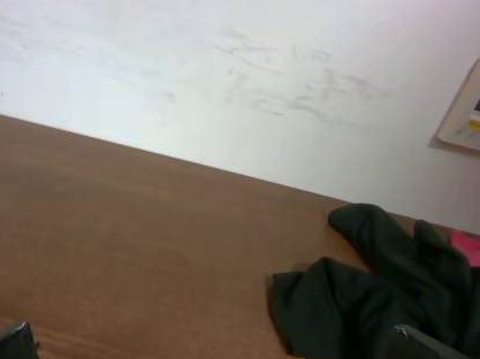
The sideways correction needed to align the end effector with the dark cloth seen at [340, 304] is 12.5 cm right.
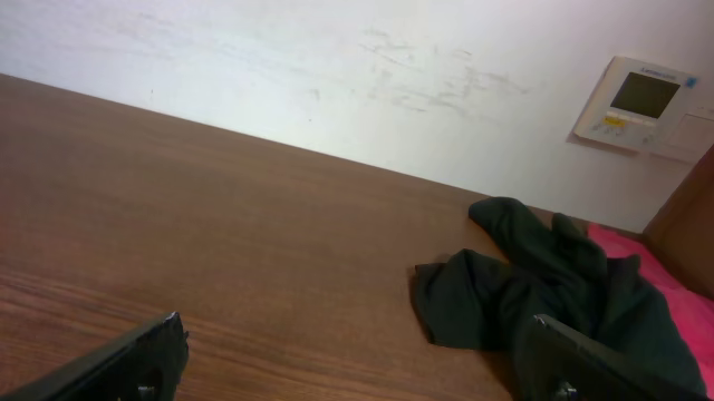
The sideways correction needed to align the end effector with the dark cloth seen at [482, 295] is 12.6 cm right.
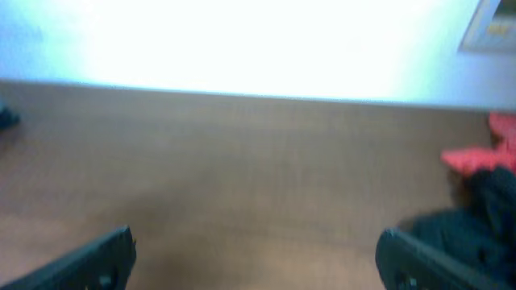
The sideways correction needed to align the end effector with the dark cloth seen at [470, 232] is 26.7 cm right.
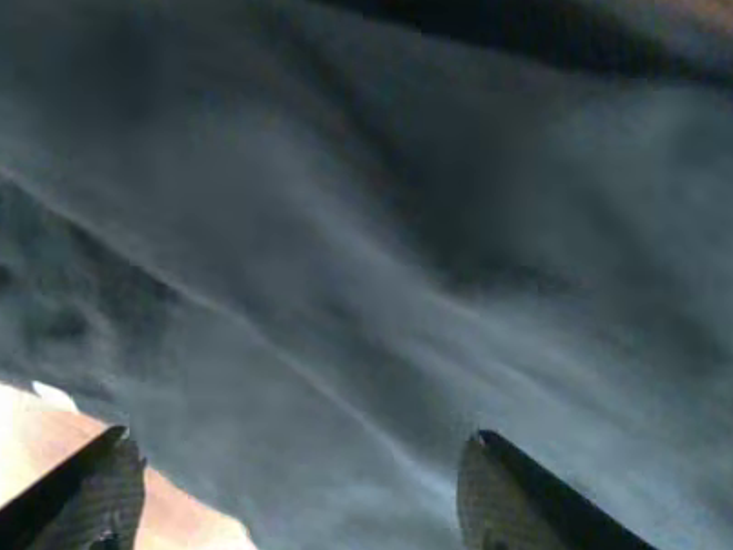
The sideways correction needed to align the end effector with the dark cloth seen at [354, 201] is 1.3 cm right.
